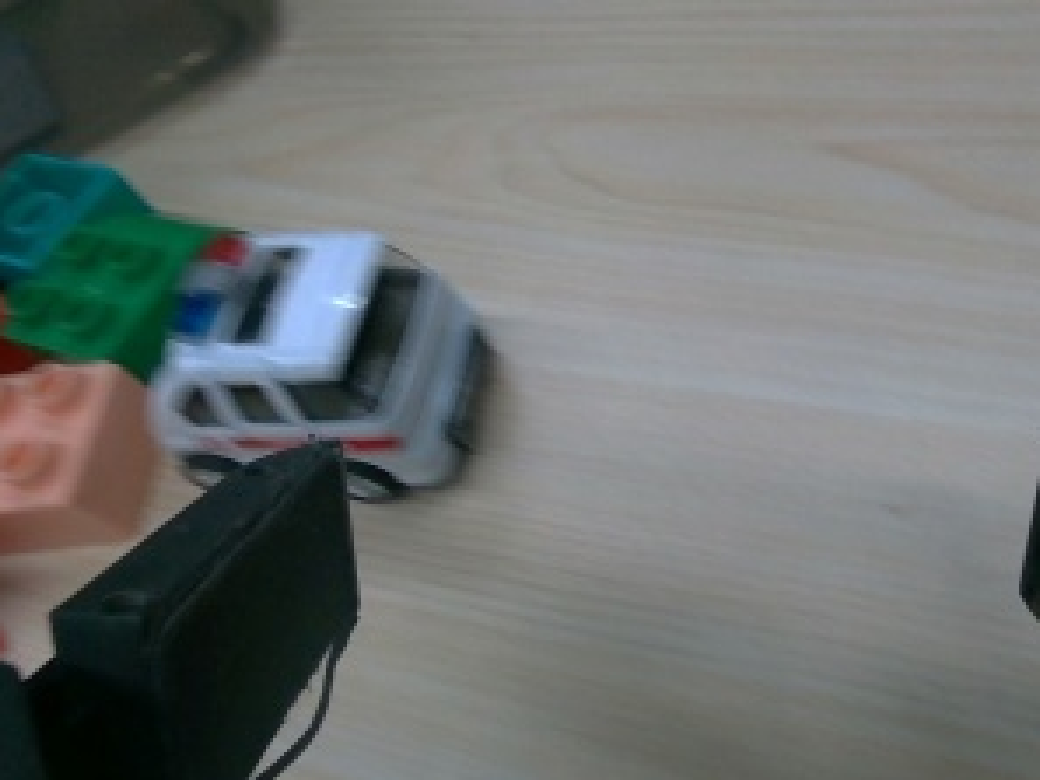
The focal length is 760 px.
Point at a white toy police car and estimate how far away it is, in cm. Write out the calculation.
Position in the image: (327, 348)
Edges: (169, 348), (483, 376)
Size in pixels = √((483 − 169)² + (376 − 348)²) = 315 px
Actual size ≈ 5.3 cm
Depth = focal length × actual size ÷ size in pixels = 760 × 5.3 ÷ 315 = 12.8 cm
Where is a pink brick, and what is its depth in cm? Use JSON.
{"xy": [33, 470], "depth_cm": 13.9}
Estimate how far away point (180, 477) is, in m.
0.159
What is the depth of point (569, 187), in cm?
18.3
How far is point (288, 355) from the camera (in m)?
0.118
